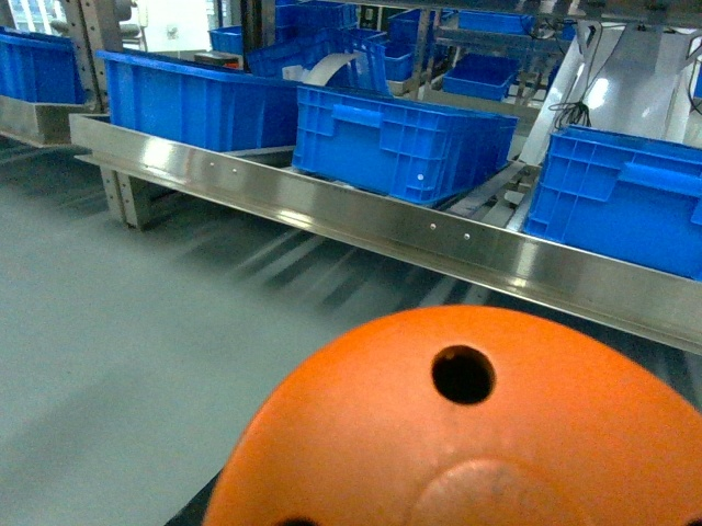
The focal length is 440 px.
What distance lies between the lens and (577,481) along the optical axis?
6.1 centimetres

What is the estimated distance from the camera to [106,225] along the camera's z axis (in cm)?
138.0

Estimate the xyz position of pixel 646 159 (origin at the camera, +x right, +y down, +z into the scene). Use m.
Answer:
(0.410, -0.159, 0.609)

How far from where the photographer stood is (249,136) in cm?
95.8

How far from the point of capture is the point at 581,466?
62 millimetres

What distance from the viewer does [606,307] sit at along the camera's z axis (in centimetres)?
64.6

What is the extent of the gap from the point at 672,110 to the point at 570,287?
1.323 metres

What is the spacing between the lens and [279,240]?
1.402 meters

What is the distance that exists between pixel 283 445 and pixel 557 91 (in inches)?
77.04

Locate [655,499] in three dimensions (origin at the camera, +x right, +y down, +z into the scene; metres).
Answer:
(0.041, 0.031, 0.059)

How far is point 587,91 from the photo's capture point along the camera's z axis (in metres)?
1.554

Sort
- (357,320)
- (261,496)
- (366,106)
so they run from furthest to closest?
1. (357,320)
2. (366,106)
3. (261,496)

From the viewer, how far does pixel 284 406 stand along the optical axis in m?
0.074

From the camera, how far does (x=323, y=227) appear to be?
0.813 metres

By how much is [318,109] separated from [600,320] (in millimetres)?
621

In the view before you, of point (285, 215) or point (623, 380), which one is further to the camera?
point (285, 215)

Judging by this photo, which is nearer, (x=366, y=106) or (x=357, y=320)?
(x=366, y=106)

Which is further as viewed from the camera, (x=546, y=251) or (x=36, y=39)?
(x=36, y=39)

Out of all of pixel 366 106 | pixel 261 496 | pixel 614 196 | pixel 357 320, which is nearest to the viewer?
pixel 261 496

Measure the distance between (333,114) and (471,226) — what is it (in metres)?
0.341

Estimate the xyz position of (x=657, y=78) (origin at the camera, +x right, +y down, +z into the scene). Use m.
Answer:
(1.032, -0.662, 1.478)

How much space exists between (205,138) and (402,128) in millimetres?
406

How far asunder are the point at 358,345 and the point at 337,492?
0.026 meters
